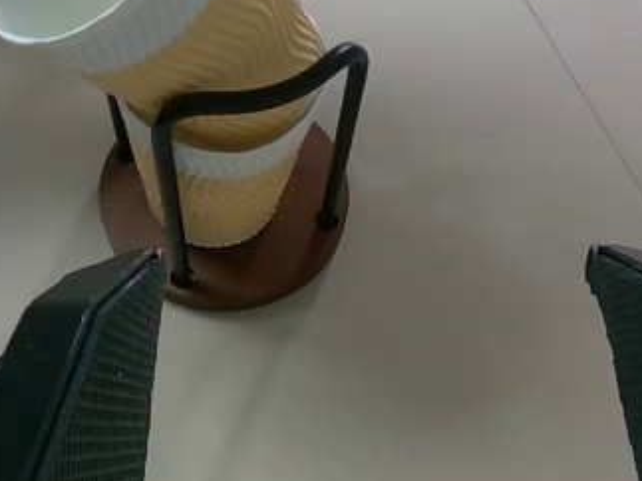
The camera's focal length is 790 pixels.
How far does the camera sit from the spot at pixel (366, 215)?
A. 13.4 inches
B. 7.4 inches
A.
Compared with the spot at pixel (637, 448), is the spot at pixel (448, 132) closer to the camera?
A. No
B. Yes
A.
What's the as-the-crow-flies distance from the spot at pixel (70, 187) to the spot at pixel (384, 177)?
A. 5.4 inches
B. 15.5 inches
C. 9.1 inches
A.
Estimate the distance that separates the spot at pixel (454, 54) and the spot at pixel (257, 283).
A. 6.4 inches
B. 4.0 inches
A.
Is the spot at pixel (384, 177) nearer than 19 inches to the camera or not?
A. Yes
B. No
A.
